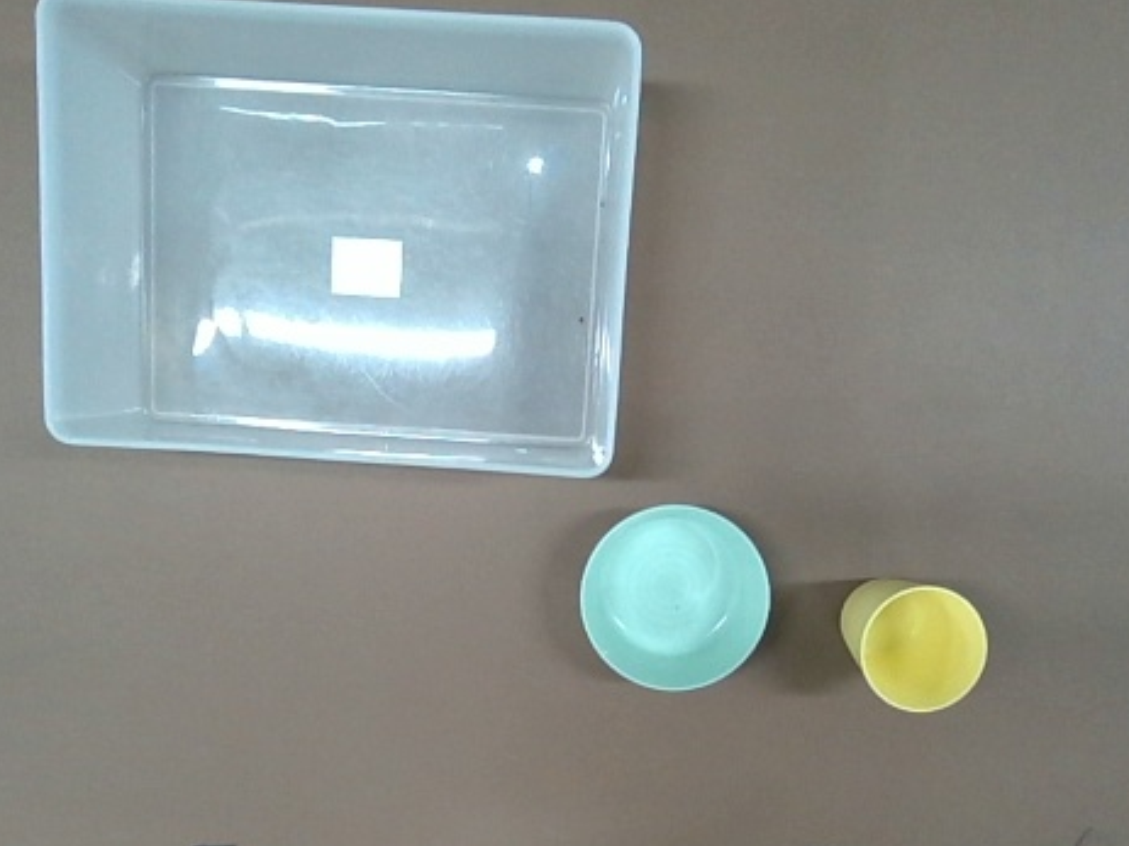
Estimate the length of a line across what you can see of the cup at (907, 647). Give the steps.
True size: about 8.3 cm
Edges: (847, 647), (988, 647)
Size in the image = 988 - 847 = 141 px
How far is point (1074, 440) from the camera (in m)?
0.626
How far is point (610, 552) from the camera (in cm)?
63.5
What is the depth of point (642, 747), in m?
0.661
